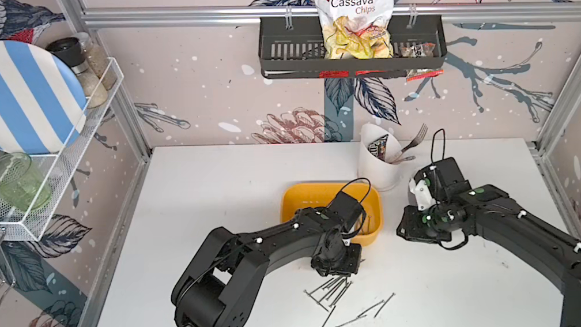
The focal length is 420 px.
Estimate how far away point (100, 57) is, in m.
0.88
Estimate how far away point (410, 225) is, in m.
0.82
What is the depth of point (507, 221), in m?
0.60
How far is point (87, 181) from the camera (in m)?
1.00
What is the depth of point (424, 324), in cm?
90.3
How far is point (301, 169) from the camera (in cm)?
125.0
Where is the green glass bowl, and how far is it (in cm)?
(13, 176), 72.0 cm
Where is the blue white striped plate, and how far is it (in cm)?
(14, 96), 73.3 cm
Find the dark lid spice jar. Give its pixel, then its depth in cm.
(77, 51), 80.6 cm
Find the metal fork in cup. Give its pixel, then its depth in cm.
(421, 136), 106.3 cm
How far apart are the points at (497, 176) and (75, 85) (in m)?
1.07
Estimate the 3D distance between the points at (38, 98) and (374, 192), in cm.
73.2
